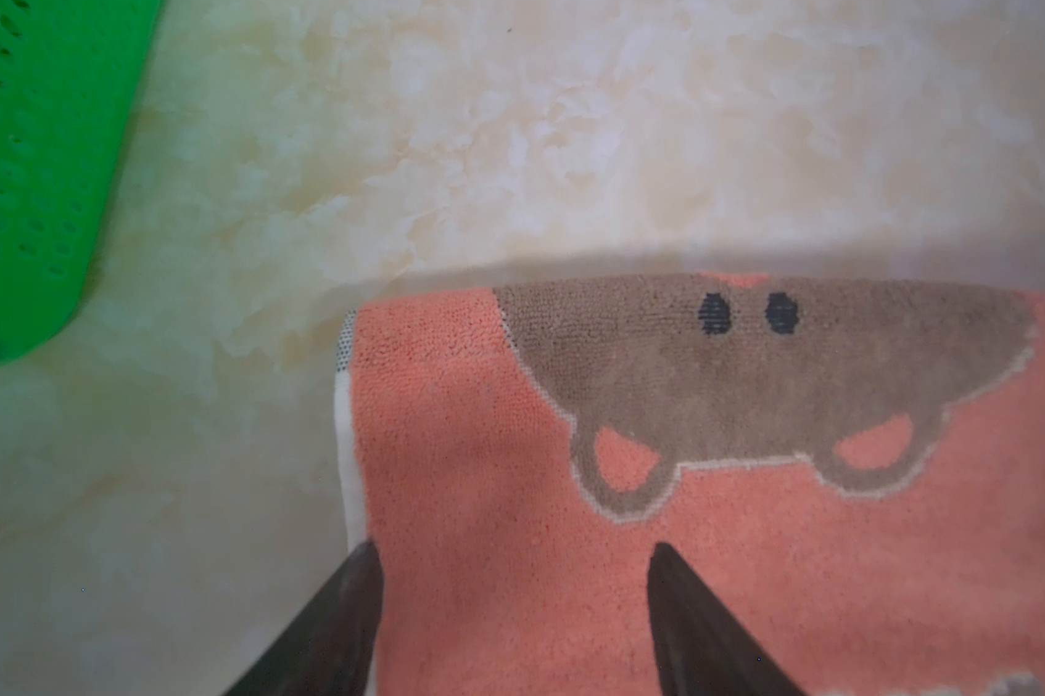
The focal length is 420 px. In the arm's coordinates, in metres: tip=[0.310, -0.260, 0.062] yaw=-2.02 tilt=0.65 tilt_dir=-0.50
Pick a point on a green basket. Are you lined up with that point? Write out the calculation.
Green basket: pixel (42, 29)
Going straight down, the gripper lands at: (503, 521)
Offset right in the picture ≈ -0.134 m
Offset up in the picture ≈ 0.136 m
Picture right, in the arm's axes = (cos(yaw), sin(yaw)) = (cos(-2.02), sin(-2.02)) = (-0.434, -0.901)
Picture up, in the arm's axes = (-sin(yaw), cos(yaw)) = (0.901, -0.434)
Move = offset right × picture right + offset up × picture up = -0.134 × (-0.434, -0.901) + 0.136 × (0.901, -0.434) = (0.181, 0.062) m
Target = tip + move = (0.310, -0.260) + (0.181, 0.062) = (0.491, -0.198) m
Distance to move = √(0.181² + 0.062²) = 0.191 m
Lined up (within 0.02 m)? 0.191 ≥ 0.02, so no
